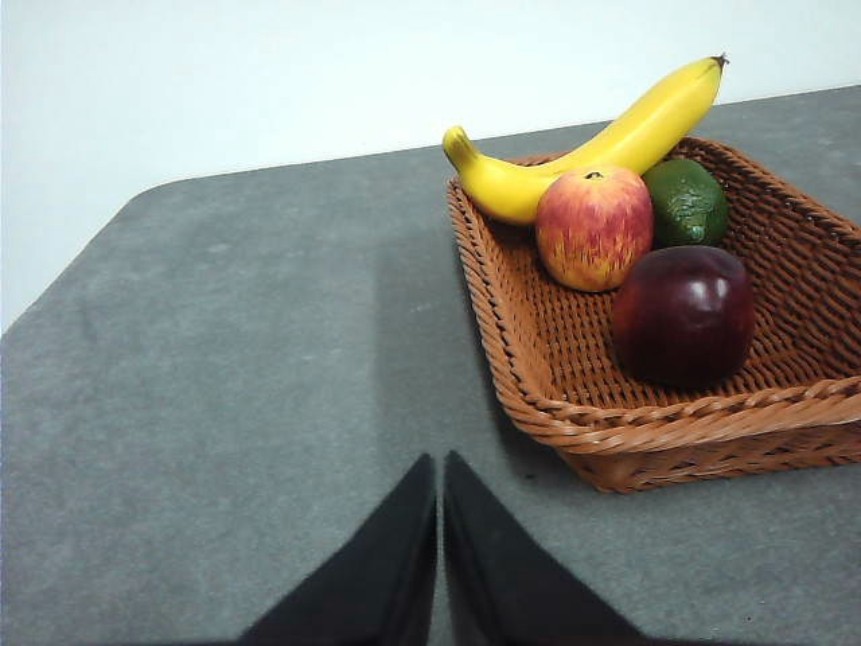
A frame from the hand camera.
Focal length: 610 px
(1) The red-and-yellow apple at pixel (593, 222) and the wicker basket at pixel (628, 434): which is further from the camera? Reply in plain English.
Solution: Comparing the red-and-yellow apple at pixel (593, 222) with the wicker basket at pixel (628, 434), the object at greater depth is the red-and-yellow apple.
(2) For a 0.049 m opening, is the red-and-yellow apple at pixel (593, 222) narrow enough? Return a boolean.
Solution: false
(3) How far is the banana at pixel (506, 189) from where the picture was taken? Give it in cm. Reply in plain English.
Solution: In this image, the depth of the banana at pixel (506, 189) is roughly 38.9 cm.
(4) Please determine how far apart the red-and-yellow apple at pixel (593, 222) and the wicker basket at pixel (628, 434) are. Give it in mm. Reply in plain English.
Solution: The direct distance between the red-and-yellow apple at pixel (593, 222) and the wicker basket at pixel (628, 434) works out to 166 mm.
